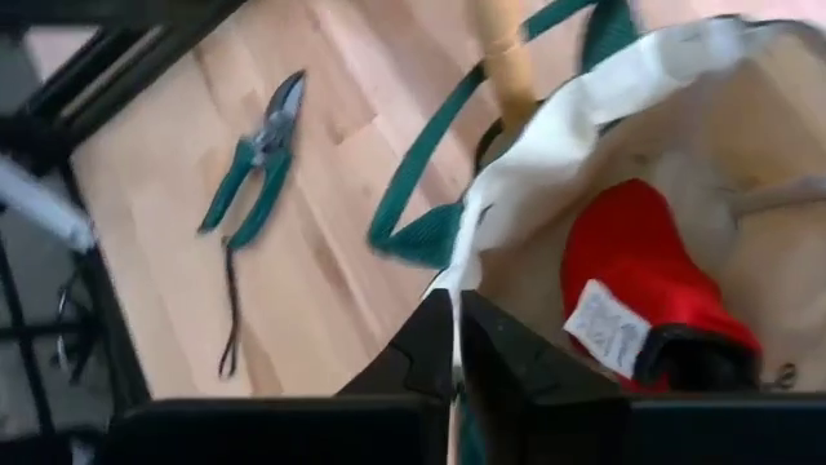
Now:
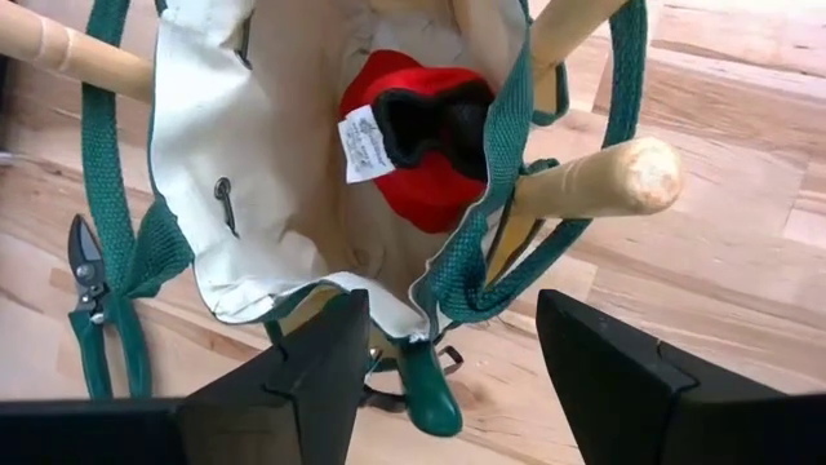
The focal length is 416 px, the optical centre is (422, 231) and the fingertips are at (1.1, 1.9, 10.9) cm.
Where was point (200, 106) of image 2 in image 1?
[542, 158]
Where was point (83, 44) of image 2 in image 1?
[518, 54]
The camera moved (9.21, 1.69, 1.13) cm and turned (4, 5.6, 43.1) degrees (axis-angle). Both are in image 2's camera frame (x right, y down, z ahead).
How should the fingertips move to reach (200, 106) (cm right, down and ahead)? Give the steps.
In image 1: (542, 158)
Lens distortion: small
With the camera's turn undone = (542, 158) rotated by (-4, -5.6, -43.1) degrees = (432, 140)
Parallax in x = 432 − 200 = 232 px
Pixels from centre = 432 − 422 = 10 px
Depth = (focal length × move right − pixels from centre × move ahead) / parallax = (416 × 9.21 − 10 × 1.13) / 232 = (3831.36 − 11.3) / 232 = 3820.06 / 232 = 16.5 cm
Right of the camera = (x − centre x) × depth / focal length = (200 − 422) × 16.5 / 416 = -8.8 cm
Down from the camera = (y − centre y) × depth / focal length = (106 − 231) × 16.5 / 416 = -5.0 cm
From the fingertips = (right, down, depth) − fingertips = (-8.8, -5.0, 16.5) − (1.1, 1.9, 10.9) = (-9.9, -6.9, 5.6) cm
Between the fingers? no
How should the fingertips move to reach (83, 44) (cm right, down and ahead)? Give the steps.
In image 1: (518, 54)
Lens distortion: small
With the camera's turn undone = (518, 54) rotated by (-4, -5.6, -43.1) degrees = (346, 83)
Parallax in x = 346 − 83 = 263 px
Pixels from centre = 346 − 422 = -76 px
Depth = (focal length × move right − pixels from centre × move ahead) / parallax = (416 × 9.21 − (-76) × 1.13) / 263 = (3831.36 − (-85.88)) / 263 = 3917.24 / 263 = 14.9 cm
Right of the camera ≈ -12.3 cm
Down from the camera ≈ -6.8 cm
From the fingertips = (right, down, depth) − fingertips = (-12.3, -6.8, 14.9) − (1.1, 1.9, 10.9) = (-13.4, -8.7, 4.0) cm
Between the fingers? no
